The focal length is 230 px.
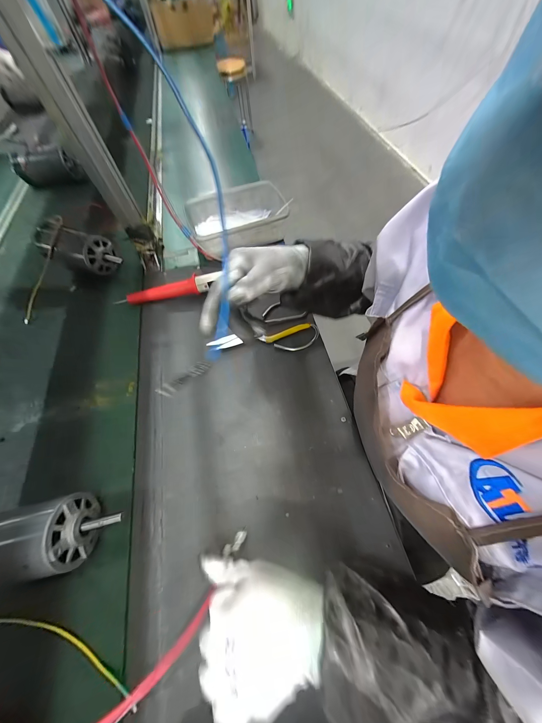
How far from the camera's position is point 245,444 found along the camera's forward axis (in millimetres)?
357

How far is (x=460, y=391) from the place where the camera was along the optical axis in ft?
0.594

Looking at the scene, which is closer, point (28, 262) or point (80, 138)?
point (80, 138)

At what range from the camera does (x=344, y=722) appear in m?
0.184

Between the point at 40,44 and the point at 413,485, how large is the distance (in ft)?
2.092

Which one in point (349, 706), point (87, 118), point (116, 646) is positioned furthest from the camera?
point (87, 118)

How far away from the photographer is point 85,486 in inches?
13.09

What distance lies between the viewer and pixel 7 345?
1.561 feet

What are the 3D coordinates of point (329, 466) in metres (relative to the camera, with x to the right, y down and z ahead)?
(0.085, 0.154, 0.337)

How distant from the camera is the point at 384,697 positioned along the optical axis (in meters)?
0.169

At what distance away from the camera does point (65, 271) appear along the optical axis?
556mm

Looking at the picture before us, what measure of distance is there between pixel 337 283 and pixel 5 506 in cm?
58.6

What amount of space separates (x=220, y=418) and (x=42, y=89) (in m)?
0.517

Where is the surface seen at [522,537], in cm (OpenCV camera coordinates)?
(13.9, 9.7, 12.8)

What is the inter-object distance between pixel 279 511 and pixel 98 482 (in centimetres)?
26.4

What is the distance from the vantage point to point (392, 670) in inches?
6.95

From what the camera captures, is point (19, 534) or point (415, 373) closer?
point (415, 373)

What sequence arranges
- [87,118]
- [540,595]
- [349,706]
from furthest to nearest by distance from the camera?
[87,118], [349,706], [540,595]

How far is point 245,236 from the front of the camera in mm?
521

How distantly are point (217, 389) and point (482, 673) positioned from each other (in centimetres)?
38.0

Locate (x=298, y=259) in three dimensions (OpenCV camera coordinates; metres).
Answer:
(0.034, -0.126, 0.285)

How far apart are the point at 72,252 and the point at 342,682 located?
773 mm
